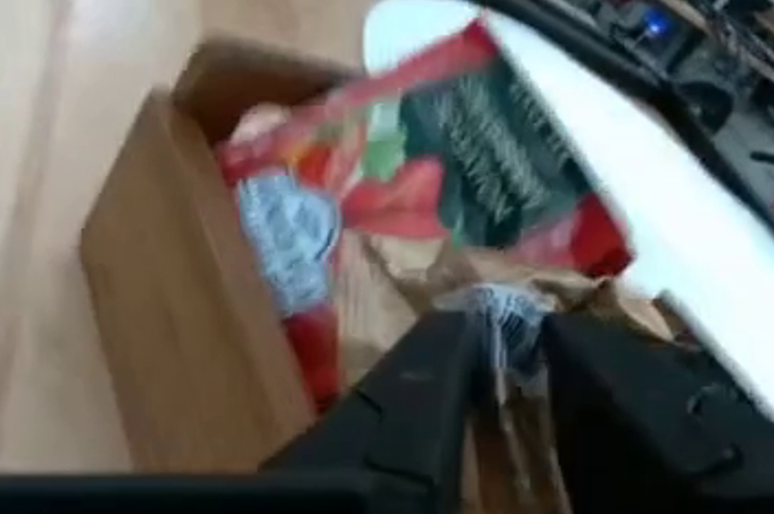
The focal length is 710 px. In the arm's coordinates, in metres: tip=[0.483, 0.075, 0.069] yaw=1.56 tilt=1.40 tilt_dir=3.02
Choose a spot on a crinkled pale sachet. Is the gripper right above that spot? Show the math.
Crinkled pale sachet: pixel (495, 317)
Going straight down, the gripper lands at: (505, 324)
Gap right in the image ≈ -0.007 m
Gap up in the image ≈ -0.009 m
Image right, in the arm's axes = (cos(yaw), sin(yaw)) = (cos(1.56), sin(1.56)) = (0.011, 1.000)
Image up, in the arm's axes = (-sin(yaw), cos(yaw)) = (-1.000, 0.011)
Move = gap right × image right + gap up × image up = -0.007 × (0.011, 1.000) + (-0.009) × (-1.000, 0.011) = (0.009, -0.007) m
Target = tip + move = (0.483, 0.075) + (0.009, -0.007) = (0.492, 0.068) m
Length of the move = √(0.009² + (-0.007)²) = 0.011 m
Lined up (within 0.02 m)? 0.011 < 0.02, so yes
